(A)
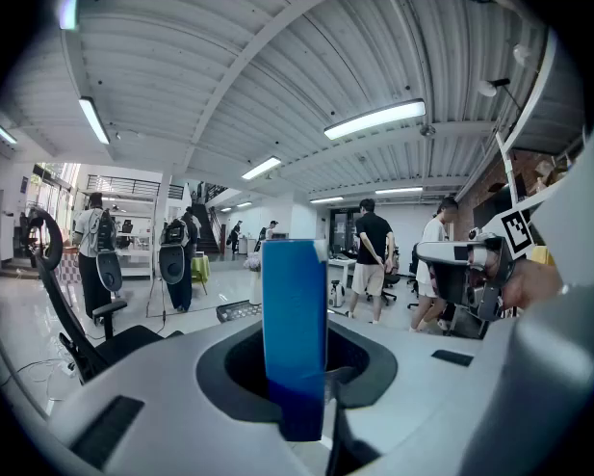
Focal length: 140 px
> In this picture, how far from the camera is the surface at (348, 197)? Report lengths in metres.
around 4.88 m
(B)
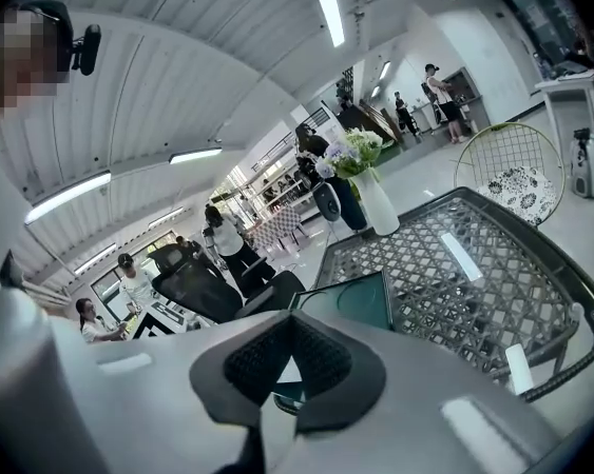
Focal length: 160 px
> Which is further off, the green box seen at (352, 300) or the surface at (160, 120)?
the surface at (160, 120)
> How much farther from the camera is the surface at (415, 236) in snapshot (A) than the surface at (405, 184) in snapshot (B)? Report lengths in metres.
1.95 m
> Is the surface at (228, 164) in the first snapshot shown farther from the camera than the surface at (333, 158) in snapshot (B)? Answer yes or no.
yes
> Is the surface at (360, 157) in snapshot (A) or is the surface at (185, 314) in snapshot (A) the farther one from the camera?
the surface at (360, 157) in snapshot (A)
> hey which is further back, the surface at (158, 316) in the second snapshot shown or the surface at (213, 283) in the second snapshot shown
the surface at (213, 283) in the second snapshot shown
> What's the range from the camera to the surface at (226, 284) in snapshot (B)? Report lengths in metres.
around 1.11 m
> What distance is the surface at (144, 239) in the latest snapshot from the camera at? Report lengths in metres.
around 3.69 m
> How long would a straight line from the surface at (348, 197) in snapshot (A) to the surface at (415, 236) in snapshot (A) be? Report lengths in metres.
around 2.75 m
